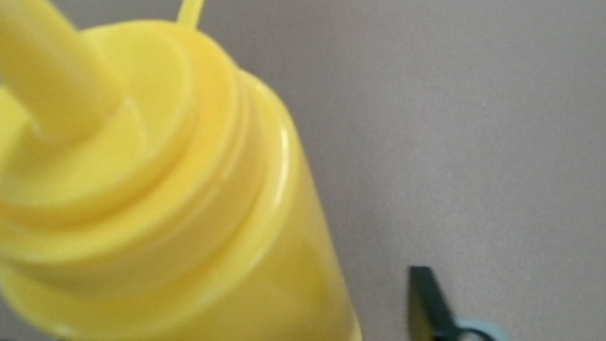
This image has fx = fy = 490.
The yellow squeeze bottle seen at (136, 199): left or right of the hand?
Left
